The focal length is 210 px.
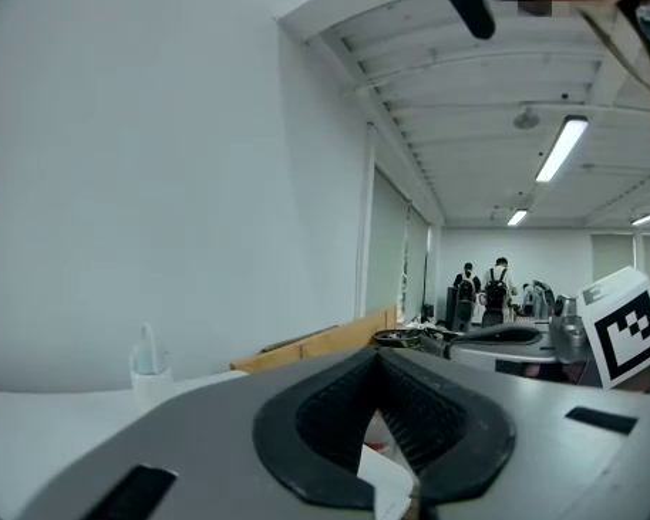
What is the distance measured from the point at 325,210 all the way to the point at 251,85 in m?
0.770

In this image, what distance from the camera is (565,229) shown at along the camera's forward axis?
2959 mm

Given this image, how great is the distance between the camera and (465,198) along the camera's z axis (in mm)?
3240

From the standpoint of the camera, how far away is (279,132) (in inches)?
37.68

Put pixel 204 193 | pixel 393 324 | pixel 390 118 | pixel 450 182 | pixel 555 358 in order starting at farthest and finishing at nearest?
1. pixel 450 182
2. pixel 393 324
3. pixel 390 118
4. pixel 204 193
5. pixel 555 358

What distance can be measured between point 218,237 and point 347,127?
1217mm

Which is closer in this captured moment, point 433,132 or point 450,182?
point 433,132

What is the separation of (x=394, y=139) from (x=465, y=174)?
1.435m

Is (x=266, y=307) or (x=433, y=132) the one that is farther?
(x=433, y=132)

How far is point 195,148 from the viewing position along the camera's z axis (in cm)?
67.6

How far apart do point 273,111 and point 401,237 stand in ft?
8.782

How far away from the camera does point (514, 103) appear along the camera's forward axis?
106.3 cm

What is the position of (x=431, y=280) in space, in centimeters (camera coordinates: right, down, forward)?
(240.6, 50.4, 448.2)

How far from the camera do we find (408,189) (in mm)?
2918

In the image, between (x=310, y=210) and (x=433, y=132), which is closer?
(x=310, y=210)

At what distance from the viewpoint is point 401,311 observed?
342.7 centimetres

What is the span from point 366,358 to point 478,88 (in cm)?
205.2

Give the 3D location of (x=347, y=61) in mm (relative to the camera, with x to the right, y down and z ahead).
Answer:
(87, -1340, 1119)

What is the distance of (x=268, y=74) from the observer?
2.736ft

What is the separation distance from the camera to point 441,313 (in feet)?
14.628

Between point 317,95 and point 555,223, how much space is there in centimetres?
552.2

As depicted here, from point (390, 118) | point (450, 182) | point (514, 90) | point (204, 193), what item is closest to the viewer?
point (204, 193)

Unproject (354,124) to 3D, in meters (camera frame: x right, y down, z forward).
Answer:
(0.198, -1.069, 1.492)
